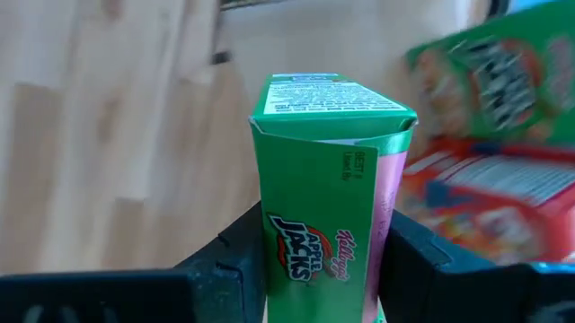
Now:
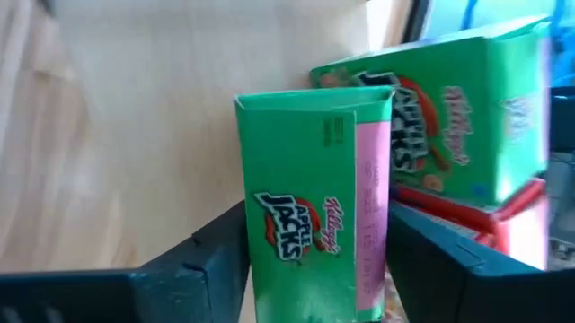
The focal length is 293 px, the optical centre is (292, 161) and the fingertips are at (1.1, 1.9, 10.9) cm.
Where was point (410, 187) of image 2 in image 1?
[508, 143]
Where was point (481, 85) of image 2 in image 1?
out of view
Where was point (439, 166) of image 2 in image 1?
[546, 113]
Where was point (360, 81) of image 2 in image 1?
[459, 49]
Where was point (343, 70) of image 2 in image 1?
[439, 46]
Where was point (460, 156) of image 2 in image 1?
[569, 99]
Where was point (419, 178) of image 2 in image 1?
[522, 131]
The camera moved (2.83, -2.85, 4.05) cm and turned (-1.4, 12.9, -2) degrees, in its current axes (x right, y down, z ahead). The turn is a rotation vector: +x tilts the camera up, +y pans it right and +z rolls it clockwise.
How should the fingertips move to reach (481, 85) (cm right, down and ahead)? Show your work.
In image 1: out of view, so can't triangulate
Depth: about 11.1 cm
Right of the camera = (x - centre x) * depth / focal length = (481 - 292) * 11.1 / 293 = 7.2 cm
Down from the camera = (y - centre y) * depth / focal length = (85 - 161) * 11.1 / 293 = -2.9 cm
Offset = (right, down, depth) - fingertips = (7.2, -2.9, 11.1) - (1.1, 1.9, 10.9) = (6.1, -4.8, 0.2) cm
Would closing now pinch that exact spot? no
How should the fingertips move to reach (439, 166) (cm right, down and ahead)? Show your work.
In image 1: (546, 113)
Lens distortion: small
Without the rotation = (546, 113) rotated by (1.4, -12.9, 2) degrees = (450, 120)
Shift in y = 120 - 166 = -46 px
Pixels from centre = 120 - 161 = -41 px
Depth = (focal length * move down - pixels from centre * move ahead) / shift = (293 * (-2.85) - (-41) * 4.05) / (-46) = (-835.05 - (-166.05)) / (-46) = -669 / (-46) = 14.5 cm
Right of the camera = (x - centre x) * depth / focal length = (439 - 292) * 14.5 / 293 = 7.3 cm
Down from the camera = (y - centre y) * depth / focal length = (166 - 161) * 14.5 / 293 = 0.2 cm
Offset = (right, down, depth) - fingertips = (7.3, 0.2, 14.5) - (1.1, 1.9, 10.9) = (6.2, -1.7, 3.6) cm
Would closing now pinch that exact spot? no
